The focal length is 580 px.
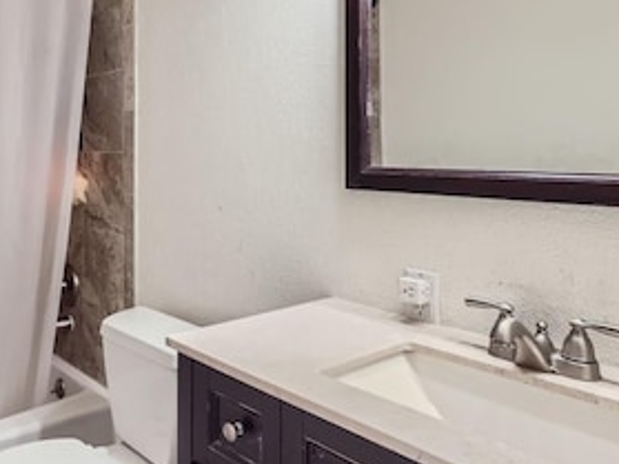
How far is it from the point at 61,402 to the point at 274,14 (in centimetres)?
144

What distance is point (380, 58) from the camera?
4.37 ft

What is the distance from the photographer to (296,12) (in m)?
1.45

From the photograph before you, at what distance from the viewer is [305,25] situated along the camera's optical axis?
56.6 inches

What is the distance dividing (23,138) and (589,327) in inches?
62.2

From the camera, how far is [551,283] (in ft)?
3.93

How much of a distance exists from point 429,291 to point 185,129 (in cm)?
86

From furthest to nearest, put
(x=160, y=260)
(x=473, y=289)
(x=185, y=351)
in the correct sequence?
(x=160, y=260), (x=473, y=289), (x=185, y=351)

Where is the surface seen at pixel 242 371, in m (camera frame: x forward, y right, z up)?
(1.00, -0.12, -0.22)

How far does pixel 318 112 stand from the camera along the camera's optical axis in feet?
4.75

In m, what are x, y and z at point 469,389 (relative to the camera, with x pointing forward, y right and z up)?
(1.17, 0.25, -0.26)

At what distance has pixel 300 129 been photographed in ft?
4.87

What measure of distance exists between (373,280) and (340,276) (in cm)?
9

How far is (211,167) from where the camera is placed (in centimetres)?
170

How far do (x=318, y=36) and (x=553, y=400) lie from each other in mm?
865

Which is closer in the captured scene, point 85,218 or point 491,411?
point 491,411

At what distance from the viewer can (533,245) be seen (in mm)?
1205

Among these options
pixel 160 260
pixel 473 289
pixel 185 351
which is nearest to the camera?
pixel 185 351

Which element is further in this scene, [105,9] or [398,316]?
[105,9]

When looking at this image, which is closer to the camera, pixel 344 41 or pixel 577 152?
pixel 577 152

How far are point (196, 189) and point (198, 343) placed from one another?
74 centimetres

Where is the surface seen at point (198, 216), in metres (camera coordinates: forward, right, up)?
(1.76, -0.34, 0.05)

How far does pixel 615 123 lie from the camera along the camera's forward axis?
3.59 feet
